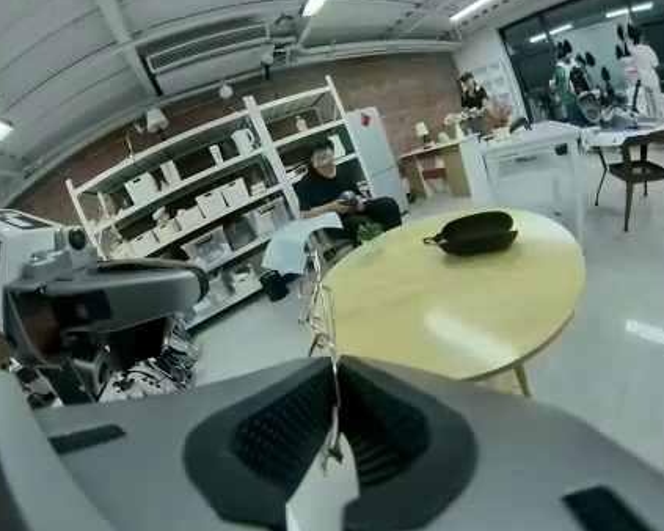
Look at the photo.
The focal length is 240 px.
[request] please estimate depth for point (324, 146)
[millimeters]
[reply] 1712 mm or so.
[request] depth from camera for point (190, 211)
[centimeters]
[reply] 201.1 cm from the camera.
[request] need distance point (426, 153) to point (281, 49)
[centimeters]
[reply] Just about 236.6 cm.
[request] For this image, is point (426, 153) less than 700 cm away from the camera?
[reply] yes
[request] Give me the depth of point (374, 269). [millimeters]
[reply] Approximately 595 mm.
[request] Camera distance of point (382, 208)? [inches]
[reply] 74.3 in.
